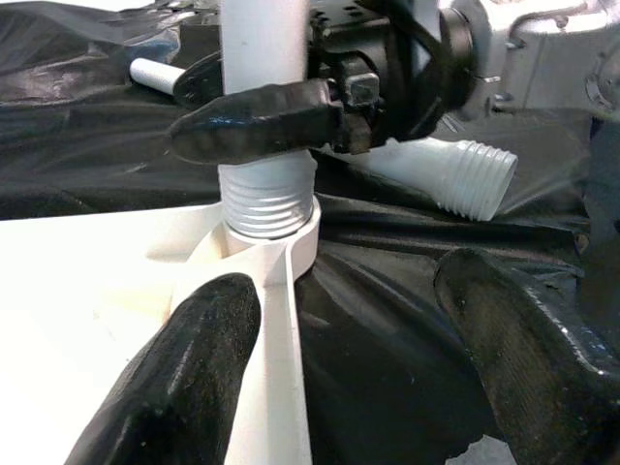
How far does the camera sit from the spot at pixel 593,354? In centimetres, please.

6.0cm or so.

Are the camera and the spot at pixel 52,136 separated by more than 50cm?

no

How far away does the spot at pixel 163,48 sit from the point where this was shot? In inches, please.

Maybe 16.7in.

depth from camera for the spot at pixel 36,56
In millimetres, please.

Looks like 391mm.

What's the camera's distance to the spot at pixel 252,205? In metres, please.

Estimated at 0.202m.

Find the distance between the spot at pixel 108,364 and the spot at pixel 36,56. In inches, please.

It comes to 14.8in.

